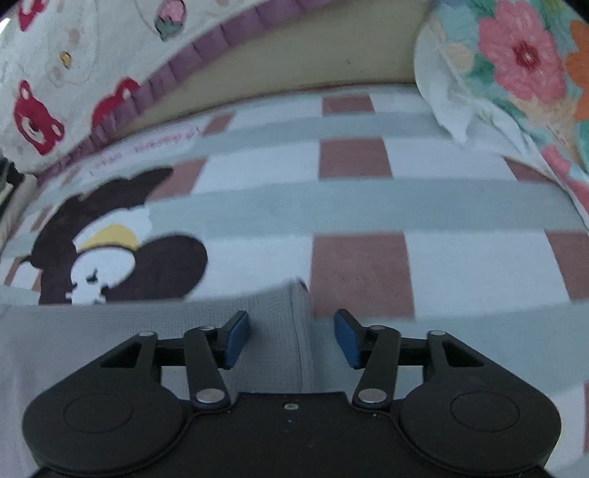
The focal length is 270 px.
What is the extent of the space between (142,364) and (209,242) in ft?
0.538

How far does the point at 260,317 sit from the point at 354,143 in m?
0.207

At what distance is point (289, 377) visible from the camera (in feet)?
0.413

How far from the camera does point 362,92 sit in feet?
1.111

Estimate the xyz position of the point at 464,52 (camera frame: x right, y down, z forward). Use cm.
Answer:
(24.1, -28.1, 24.3)

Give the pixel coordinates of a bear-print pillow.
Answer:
[55,74]

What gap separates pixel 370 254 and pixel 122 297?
209 mm

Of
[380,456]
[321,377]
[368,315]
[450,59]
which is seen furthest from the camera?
[450,59]

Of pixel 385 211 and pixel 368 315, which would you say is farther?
pixel 385 211

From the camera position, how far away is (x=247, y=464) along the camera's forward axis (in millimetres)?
38

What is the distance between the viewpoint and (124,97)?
0.397m

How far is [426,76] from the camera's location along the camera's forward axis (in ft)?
0.943

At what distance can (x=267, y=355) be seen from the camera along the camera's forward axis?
0.440ft

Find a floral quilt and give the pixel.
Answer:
(522,59)

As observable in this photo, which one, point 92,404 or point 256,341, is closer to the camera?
point 92,404

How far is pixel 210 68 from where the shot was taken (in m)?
0.359

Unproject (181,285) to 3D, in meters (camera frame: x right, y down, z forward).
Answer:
(-0.086, 0.024, 0.202)

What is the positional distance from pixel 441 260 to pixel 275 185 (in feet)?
0.517

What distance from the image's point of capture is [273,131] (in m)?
0.316
